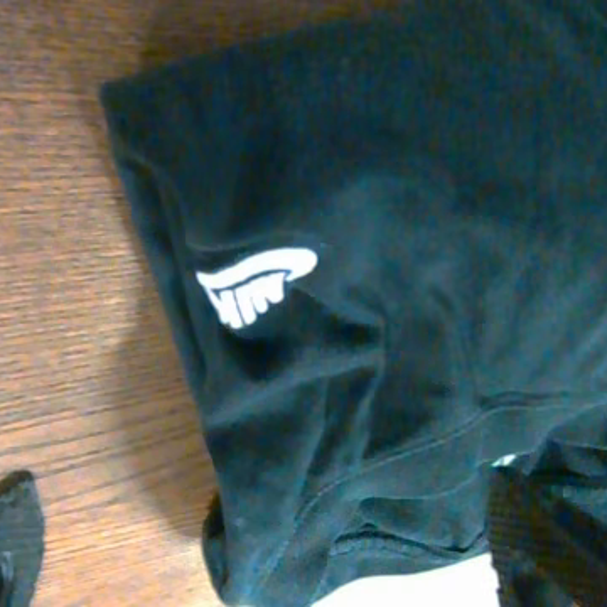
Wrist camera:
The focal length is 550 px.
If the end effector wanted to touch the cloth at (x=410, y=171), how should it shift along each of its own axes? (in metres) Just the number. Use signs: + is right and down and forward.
(0.032, -0.046, 0.049)
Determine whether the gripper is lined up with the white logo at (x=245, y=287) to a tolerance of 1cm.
no
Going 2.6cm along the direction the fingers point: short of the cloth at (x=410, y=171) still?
yes
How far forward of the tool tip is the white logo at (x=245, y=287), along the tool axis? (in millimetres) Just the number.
39
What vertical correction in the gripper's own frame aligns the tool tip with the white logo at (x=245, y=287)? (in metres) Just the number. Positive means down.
-0.022
